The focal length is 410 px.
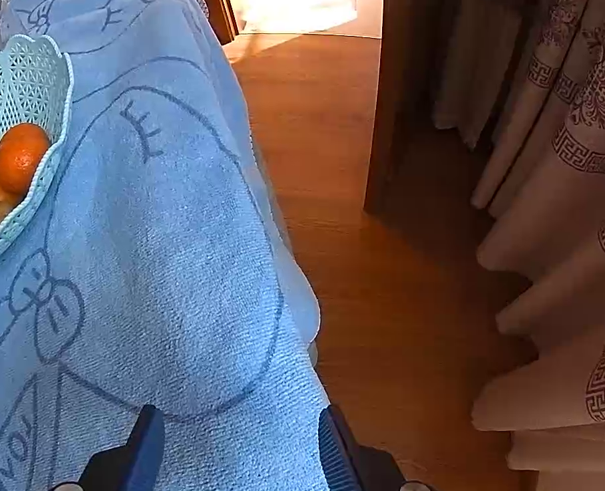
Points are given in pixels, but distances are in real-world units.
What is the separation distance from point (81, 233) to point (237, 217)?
0.096 m

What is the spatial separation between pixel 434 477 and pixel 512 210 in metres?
0.542

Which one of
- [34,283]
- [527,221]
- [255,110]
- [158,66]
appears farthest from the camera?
[255,110]

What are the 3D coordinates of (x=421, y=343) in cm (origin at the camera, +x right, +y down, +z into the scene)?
(25.8, 19.9, 82.9)

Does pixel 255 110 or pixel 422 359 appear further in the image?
pixel 255 110

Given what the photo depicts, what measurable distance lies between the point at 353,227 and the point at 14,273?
0.820 m

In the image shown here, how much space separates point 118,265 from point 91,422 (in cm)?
7.9

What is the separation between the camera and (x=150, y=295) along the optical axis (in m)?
0.170

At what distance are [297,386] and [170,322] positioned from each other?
0.194 ft

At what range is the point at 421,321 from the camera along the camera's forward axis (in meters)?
0.851

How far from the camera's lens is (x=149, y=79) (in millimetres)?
228

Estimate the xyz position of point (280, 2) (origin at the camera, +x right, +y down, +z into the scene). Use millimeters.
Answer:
(-51, -1067, 1566)

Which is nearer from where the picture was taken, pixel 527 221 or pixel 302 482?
pixel 302 482

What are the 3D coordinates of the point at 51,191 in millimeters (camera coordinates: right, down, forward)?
(-154, -40, 222)

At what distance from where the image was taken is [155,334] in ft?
0.537

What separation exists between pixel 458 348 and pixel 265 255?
76.1 cm

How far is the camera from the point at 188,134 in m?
0.203

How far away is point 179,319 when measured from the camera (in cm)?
16.2

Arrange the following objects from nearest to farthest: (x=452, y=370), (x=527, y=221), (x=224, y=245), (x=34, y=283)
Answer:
(x=224, y=245) → (x=34, y=283) → (x=527, y=221) → (x=452, y=370)

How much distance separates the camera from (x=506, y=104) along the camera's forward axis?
873mm

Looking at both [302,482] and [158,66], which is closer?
[302,482]

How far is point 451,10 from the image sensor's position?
0.750 meters

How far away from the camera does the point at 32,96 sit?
0.249 meters
